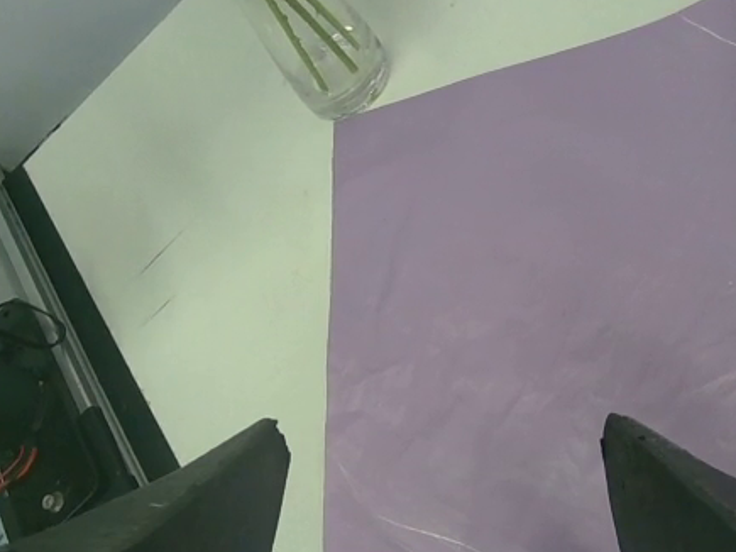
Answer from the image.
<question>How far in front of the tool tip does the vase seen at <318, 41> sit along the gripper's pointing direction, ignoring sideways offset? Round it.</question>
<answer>34 cm in the pointing direction.</answer>
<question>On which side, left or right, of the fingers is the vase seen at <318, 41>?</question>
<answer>I'm going with left.</answer>
